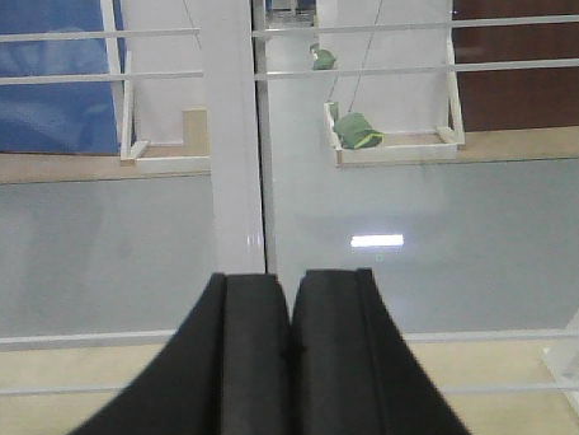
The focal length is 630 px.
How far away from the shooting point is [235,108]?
39.09 inches

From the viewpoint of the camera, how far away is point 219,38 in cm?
95.4

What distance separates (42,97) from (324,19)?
50.3cm

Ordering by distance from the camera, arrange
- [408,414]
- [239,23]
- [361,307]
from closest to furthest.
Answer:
[408,414] → [361,307] → [239,23]

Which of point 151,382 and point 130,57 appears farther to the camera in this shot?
point 130,57

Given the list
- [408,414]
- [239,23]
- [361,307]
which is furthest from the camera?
[239,23]

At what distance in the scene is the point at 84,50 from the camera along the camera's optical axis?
40.96 inches

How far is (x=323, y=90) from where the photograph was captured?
3.342ft

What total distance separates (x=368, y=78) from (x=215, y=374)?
38.61 inches

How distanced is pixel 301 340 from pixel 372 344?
1.0 cm

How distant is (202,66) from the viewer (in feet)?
3.213

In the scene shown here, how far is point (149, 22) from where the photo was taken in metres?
1.015

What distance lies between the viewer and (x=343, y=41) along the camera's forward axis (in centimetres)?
101.3

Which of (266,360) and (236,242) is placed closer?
(266,360)

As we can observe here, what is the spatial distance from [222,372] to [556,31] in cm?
105.2

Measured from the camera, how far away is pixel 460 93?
103.0cm

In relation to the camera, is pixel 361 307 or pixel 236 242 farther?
pixel 236 242

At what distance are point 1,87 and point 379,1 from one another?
64.7 centimetres

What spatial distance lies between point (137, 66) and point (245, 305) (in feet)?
3.292

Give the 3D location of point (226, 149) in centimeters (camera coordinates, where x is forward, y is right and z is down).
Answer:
(101.4, -10.2, -11.0)

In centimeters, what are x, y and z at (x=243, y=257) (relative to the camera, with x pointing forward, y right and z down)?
(110.7, -8.1, 7.0)

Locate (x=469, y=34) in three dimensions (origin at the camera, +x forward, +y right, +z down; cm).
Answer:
(99.9, 29.1, -29.5)

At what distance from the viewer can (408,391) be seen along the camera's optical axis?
8.2 centimetres
